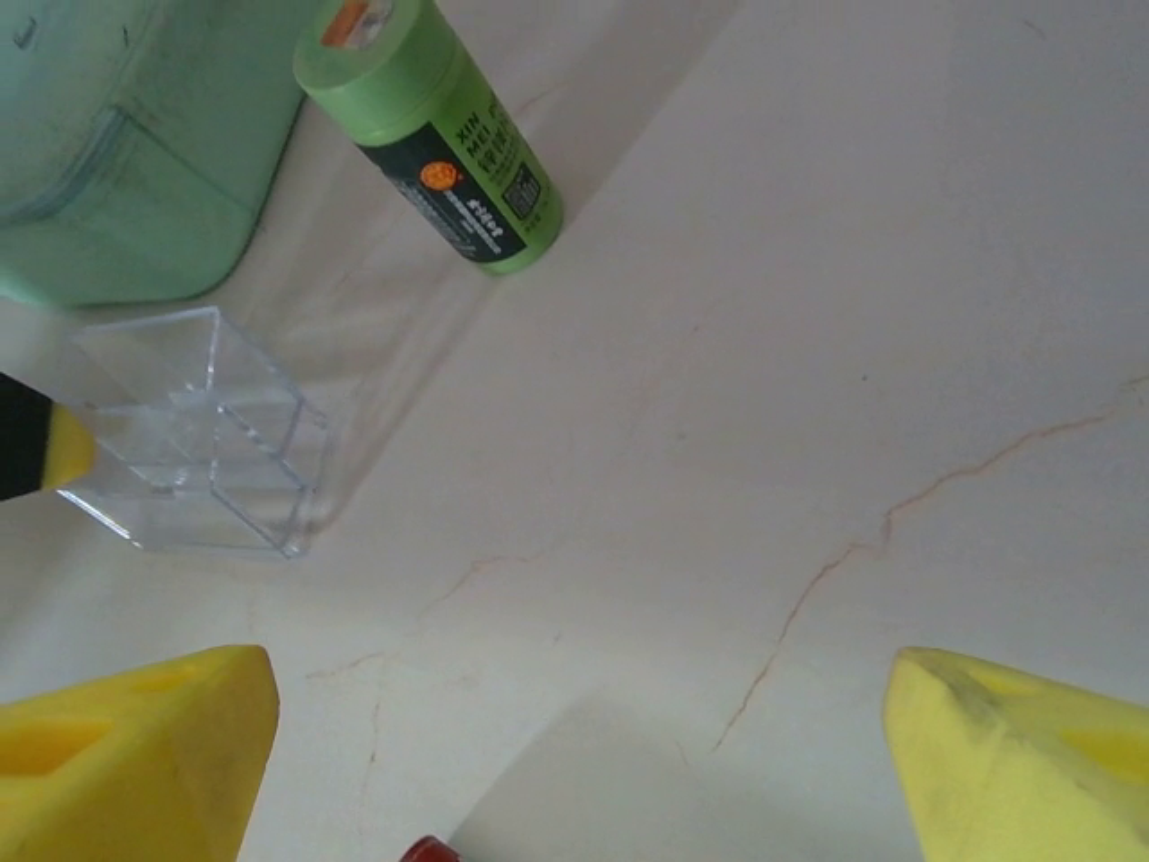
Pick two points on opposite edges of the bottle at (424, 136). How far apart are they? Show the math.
Physical span ≈ 4.6 cm
Edge pixels: (385, 173), (485, 80)
Span in pixels = √((485 − 385)² + (173 − 80)²) = 137 px
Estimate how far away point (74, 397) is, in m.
0.40
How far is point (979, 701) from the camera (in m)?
0.07
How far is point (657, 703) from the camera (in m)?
0.22
